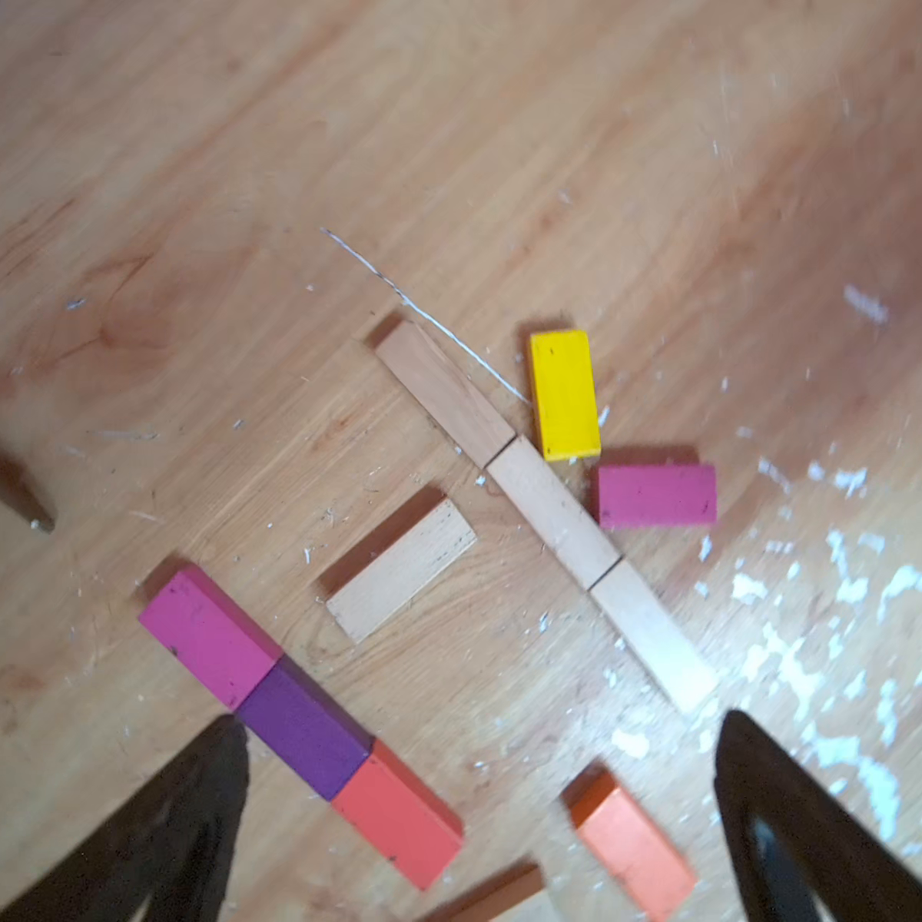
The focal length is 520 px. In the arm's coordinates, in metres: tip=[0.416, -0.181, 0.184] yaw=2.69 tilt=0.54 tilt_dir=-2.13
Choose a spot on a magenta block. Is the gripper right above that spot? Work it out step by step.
Magenta block: at (194, 619)
Going straight down, the gripper lands at: (462, 576)
Error right in the image ≈ -0.124 m
Error up in the image ≈ -0.014 m
Image right, in the arm's axes = (cos(yaw), sin(yaw)) = (cos(2.69), sin(2.69)) = (-0.900, 0.436)
Image up, in the arm's axes = (-sin(yaw), cos(yaw)) = (-0.436, -0.900)
Move = error right * image right + error up * image up = -0.124 * (-0.900, 0.436) + (-0.014) * (-0.436, -0.900) = (0.118, -0.041) m
Goal = tip + move = (0.416, -0.181) + (0.118, -0.041) = (0.534, -0.222) m
Distance to move = sqrt(0.118^2 + (-0.041)^2) = 0.125 m
Lined up (within 0.02 m)? 0.125 >= 0.02, so no
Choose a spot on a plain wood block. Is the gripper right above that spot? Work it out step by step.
Plain wood block: at (435, 542)
Going straight down, the gripper lands at: (462, 576)
Error right in the image ≈ -0.013 m
Error up in the image ≈ 0.018 m
Image right, in the arm's axes = (cos(yaw), sin(yaw)) = (cos(2.69), sin(2.69)) = (-0.900, 0.436)
Image up, in the arm's axes = (-sin(yaw), cos(yaw)) = (-0.436, -0.900)
Move = error right * image right + error up * image up = -0.013 * (-0.900, 0.436) + 0.018 * (-0.436, -0.900) = (0.004, -0.022) m
Goal = tip + move = (0.416, -0.181) + (0.004, -0.022) = (0.420, -0.203) m
Distance to move = sqrt(0.004^2 + (-0.022)^2) = 0.022 m
Lined up (within 0.02 m)? 0.022 >= 0.02, so no
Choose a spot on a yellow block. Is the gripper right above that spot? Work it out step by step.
Yellow block: at (558, 350)
Going straight down, the gripper lands at: (462, 576)
Error right in the image ≈ 0.047 m
Error up in the image ≈ 0.105 m
Image right, in the arm's axes = (cos(yaw), sin(yaw)) = (cos(2.69), sin(2.69)) = (-0.900, 0.436)
Image up, in the arm's axes = (-sin(yaw), cos(yaw)) = (-0.436, -0.900)
Move = error right * image right + error up * image up = 0.047 * (-0.900, 0.436) + 0.105 * (-0.436, -0.900) = (-0.088, -0.074) m
Goal = tip + move = (0.416, -0.181) + (-0.088, -0.074) = (0.328, -0.255) m
Distance to move = sqrt((-0.088)^2 + (-0.074)^2) = 0.115 m
Lined up (within 0.02 m)? 0.115 >= 0.02, so no
